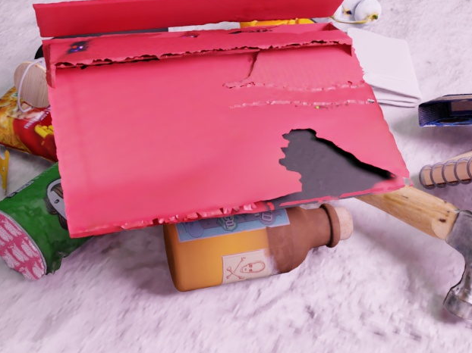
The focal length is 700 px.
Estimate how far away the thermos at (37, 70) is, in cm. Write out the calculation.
Edges: (30, 106), (152, 29)
Real size across the view: about 14.5 cm
Size in pixels = sqrt((152 - 30)^2 + (106 - 29)^2) = 144 px
Distance from the camera = focal length * real size / size in pixels = 700 * 14.5 / 144 = 70.5 cm
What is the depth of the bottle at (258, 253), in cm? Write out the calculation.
Edges: (166, 258), (352, 233)
Real size across the view: about 15.8 cm
Size in pixels = sqrt((352 - 166)^2 + (258 - 233)^2) = 188 px
Distance from the camera = focal length * real size / size in pixels = 700 * 15.8 / 188 = 58.8 cm
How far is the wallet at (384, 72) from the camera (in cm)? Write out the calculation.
Edges: (347, 28), (416, 106)
Real size across the view: about 11.9 cm
Size in pixels = sqrt((416 - 347)^2 + (106 - 28)^2) = 104 px
Distance from the camera = focal length * real size / size in pixels = 700 * 11.9 / 104 = 80.1 cm
